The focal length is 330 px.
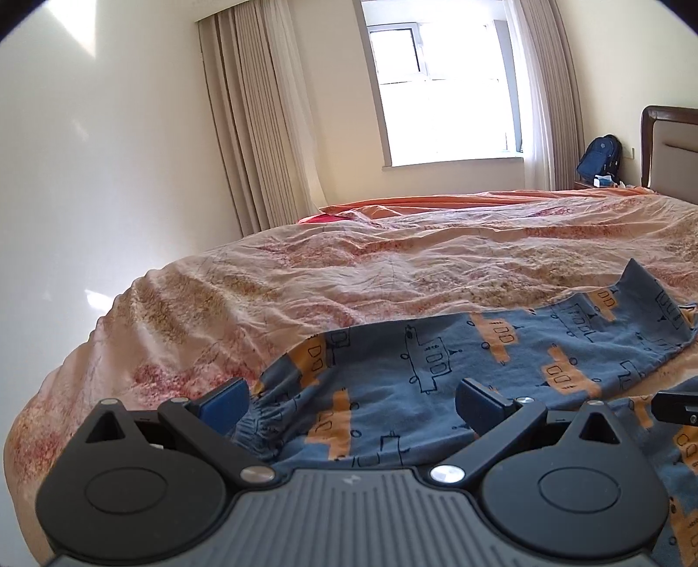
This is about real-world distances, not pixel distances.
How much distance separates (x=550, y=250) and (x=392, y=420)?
42.7 cm

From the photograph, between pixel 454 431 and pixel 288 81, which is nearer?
pixel 454 431

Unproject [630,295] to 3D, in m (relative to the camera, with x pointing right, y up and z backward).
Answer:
(0.390, 0.010, -0.330)

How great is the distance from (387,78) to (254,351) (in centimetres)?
338.9

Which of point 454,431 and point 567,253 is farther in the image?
point 567,253

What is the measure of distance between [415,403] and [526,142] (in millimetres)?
2997

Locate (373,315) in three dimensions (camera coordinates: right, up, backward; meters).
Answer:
(0.027, -0.017, -0.421)

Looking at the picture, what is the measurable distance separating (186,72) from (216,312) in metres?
2.535

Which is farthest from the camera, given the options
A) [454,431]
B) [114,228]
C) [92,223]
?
[114,228]

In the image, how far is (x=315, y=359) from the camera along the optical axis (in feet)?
1.087

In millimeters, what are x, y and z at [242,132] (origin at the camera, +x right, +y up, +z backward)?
(-925, 1432, -2343)

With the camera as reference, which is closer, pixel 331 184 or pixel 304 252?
pixel 304 252

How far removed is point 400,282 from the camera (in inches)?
19.27

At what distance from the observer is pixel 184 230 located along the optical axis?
6.306ft

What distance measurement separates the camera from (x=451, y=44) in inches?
98.48

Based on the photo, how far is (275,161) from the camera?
244.5cm

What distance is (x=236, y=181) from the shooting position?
255.4cm

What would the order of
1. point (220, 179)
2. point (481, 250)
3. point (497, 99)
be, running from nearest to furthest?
point (481, 250)
point (220, 179)
point (497, 99)

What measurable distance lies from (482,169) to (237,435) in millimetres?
2850

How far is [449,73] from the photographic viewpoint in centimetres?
268.0

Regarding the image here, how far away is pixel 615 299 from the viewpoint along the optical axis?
0.339 metres

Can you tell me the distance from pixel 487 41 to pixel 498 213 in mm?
3110

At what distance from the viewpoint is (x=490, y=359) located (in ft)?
0.996
